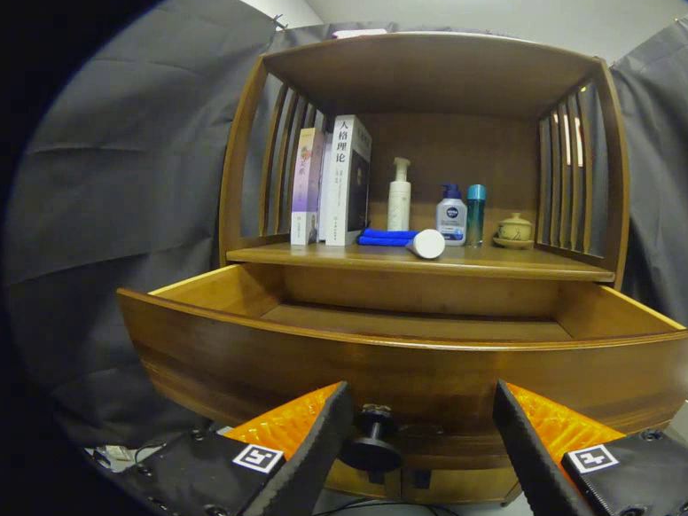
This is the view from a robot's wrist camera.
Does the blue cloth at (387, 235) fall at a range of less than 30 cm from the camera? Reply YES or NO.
NO
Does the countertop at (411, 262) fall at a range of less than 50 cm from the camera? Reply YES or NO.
YES
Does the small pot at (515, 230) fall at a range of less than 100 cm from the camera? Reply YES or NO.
YES
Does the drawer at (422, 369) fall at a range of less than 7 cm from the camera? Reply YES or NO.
NO
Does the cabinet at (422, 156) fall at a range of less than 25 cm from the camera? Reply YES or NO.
NO
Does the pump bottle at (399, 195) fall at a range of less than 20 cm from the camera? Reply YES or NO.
NO
